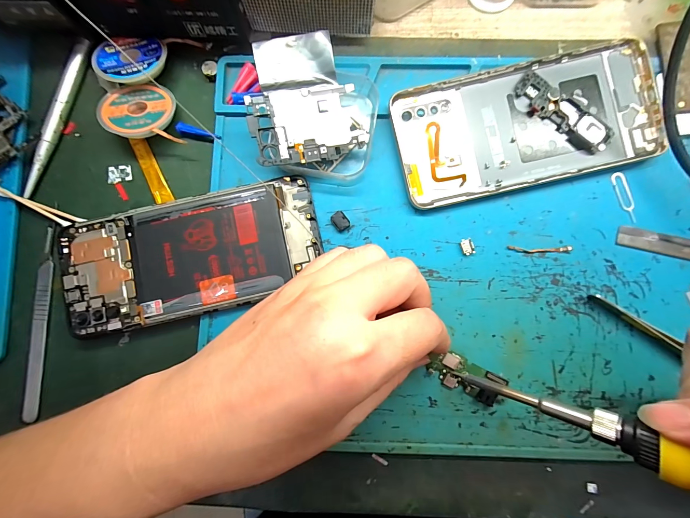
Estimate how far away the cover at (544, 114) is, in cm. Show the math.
Opposite edges: (399, 154), (658, 93)
Actual size parallel to the image plane ≈ 16.7 cm
Size in pixels = sqrt((658 - 399)^2 + (154 - 93)^2) = 266 px
Focal length ≈ 290 px
Depth = focal length * actual size / size in pixels = 290 * 16.7 / 266 = 18.2 cm
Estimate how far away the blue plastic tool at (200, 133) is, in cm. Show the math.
Opposite edges: (175, 124), (219, 138)
Actual size parallel to the image plane ≈ 3.1 cm
Size in pixels = sqrt((219 - 175)^2 + (138 - 124)^2) = 46 px
Depth = focal length * actual size / size in pixels = 290 * 3.1 / 46 = 19.5 cm
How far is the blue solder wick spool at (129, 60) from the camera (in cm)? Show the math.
Opposite edges: (91, 65), (166, 58)
Actual size parallel to the image plane ≈ 4.9 cm
Size in pixels = sqrt((166 - 91)^2 + (65 - 58)^2) = 75 px
Depth = focal length * actual size / size in pixels = 290 * 4.9 / 75 = 18.9 cm
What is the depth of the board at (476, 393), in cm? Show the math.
Opposite edges: (429, 361), (498, 397)
Actual size parallel to the image plane ≈ 4.6 cm
Size in pixels = sqrt((498 - 429)^2 + (397 - 361)^2) = 78 px
Depth = focal length * actual size / size in pixels = 290 * 4.6 / 78 = 17.1 cm
